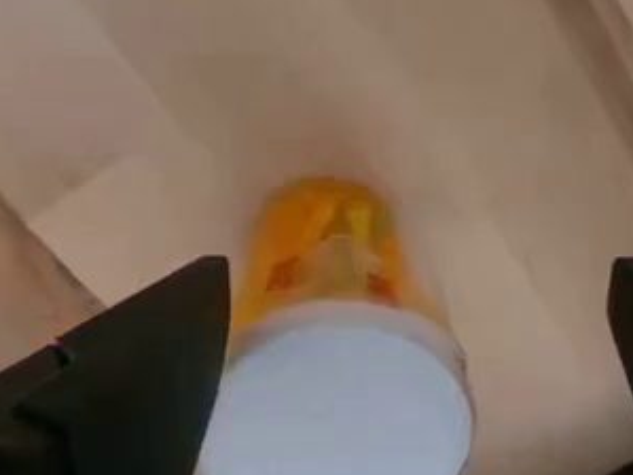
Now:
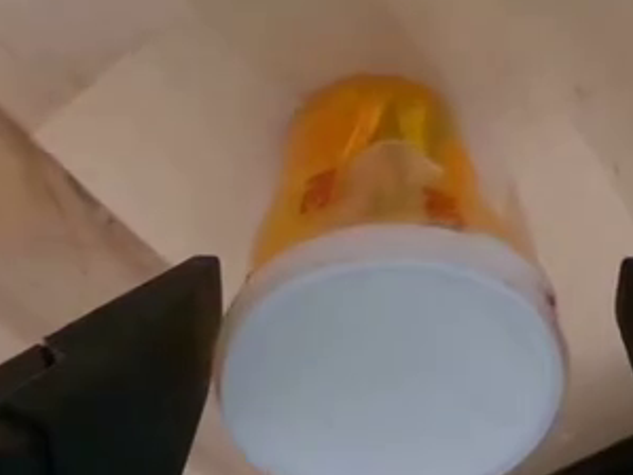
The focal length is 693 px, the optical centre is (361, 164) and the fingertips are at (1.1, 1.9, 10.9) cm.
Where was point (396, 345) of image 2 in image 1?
[339, 400]
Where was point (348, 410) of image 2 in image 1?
[301, 456]
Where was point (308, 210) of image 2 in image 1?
[272, 290]
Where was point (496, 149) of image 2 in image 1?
[426, 248]
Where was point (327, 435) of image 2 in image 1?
out of view
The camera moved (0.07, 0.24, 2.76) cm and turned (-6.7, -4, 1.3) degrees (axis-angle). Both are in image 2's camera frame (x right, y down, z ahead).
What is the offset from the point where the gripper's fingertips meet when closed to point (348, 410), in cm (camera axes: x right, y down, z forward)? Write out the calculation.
In image 1: (301, 456)
Lens distortion: small
Corrected for the turn = (301, 456) rotated by (6.7, 4, -1.3) degrees = (356, 365)
Parallax in y = 365 - 410 = -45 px
Pixels from centre = 365 - 164 = 201 px
Depth = (focal length × move down - pixels from centre × move ahead) / parallax = (693 × 0.24 - 201 × 2.76) / (-45) = (166.32 - 554.76) / (-45) = -388.44 / (-45) = 8.6 cm
Right of the camera = (x - centre x) × depth / focal length = (348 - 361) × 8.6 / 693 = -0.2 cm
Down from the camera = (y - centre y) × depth / focal length = (410 - 164) × 8.6 / 693 = 3.1 cm
Offset = (right, down, depth) - fingertips = (-0.2, 3.1, 8.6) - (1.1, 1.9, 10.9) = (-1.3, 1.2, -2.3) cm
Between the fingers? maybe
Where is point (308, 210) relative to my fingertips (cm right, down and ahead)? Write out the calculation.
In image 1: (272, 290)
Lens distortion: small
Corrected for the turn = (272, 290) rotated by (6.7, 4, -1.3) degrees = (324, 208)
Parallax in x = 324 - 308 = 16 px
Pixels from centre = 324 - 361 = -37 px
Depth = (focal length × move right - pixels from centre × move ahead) / parallax = (693 × 0.07 - (-37) × 2.76) / 16 = (48.51 - (-102.12)) / 16 = 150.63 / 16 = 9.4 cm
Right of the camera = (x - centre x) × depth / focal length = (308 - 361) × 9.4 / 693 = -0.7 cm
Down from the camera = (y - centre y) × depth / focal length = (210 - 164) × 9.4 / 693 = 0.6 cm
Offset = (right, down, depth) - fingertips = (-0.7, 0.6, 9.4) - (1.1, 1.9, 10.9) = (-1.8, -1.3, -1.5) cm
Between the fingers? maybe
